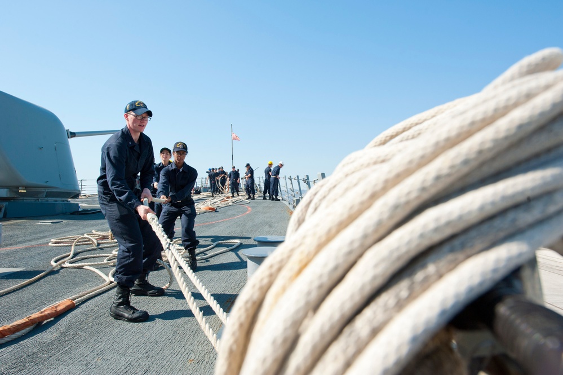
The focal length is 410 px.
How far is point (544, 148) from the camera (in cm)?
100.0
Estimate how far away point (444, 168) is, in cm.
99.4
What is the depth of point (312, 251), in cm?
105.1
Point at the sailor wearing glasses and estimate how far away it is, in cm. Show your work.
Pixel: (129, 210)
Edges: (129, 104), (132, 320)
Span in pixels = √((132 − 129)² + (320 − 104)²) = 216 px
Real span ≈ 154.6 cm
Depth = focal length × real span / span in pixels = 410 × 154.6 / 216 = 293.5 cm
